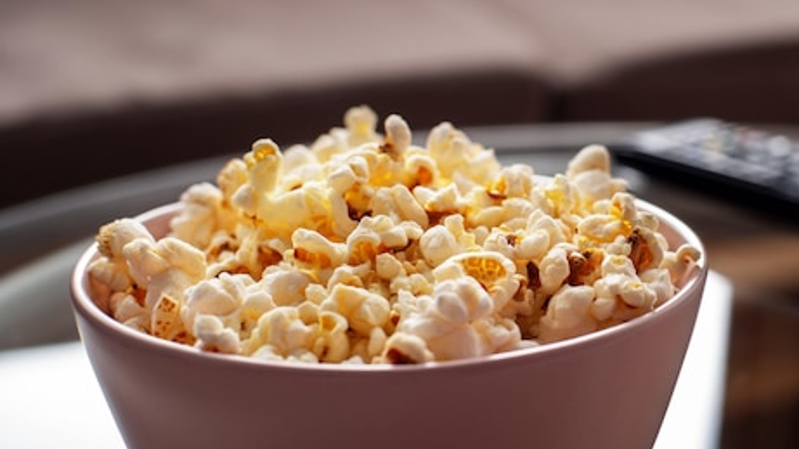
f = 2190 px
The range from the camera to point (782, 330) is 796 mm.
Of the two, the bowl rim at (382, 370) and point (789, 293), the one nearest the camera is the bowl rim at (382, 370).
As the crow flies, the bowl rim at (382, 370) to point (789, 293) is 347 mm.
